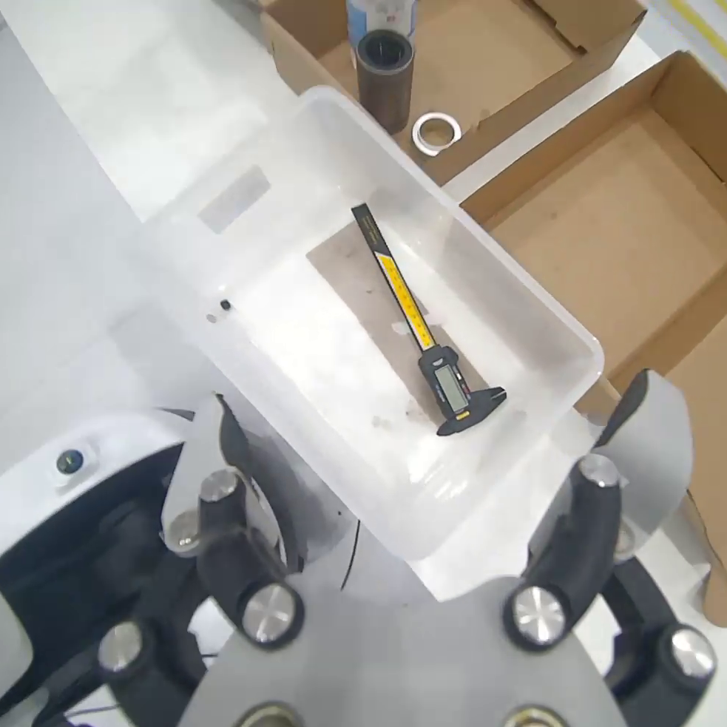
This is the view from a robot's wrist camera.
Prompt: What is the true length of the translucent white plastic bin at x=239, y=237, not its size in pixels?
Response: 29.4 cm

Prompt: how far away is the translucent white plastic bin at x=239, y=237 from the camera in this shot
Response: 30.8 cm

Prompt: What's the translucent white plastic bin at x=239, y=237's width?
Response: 19.6 cm

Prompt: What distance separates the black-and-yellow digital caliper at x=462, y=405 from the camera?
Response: 31.2 cm

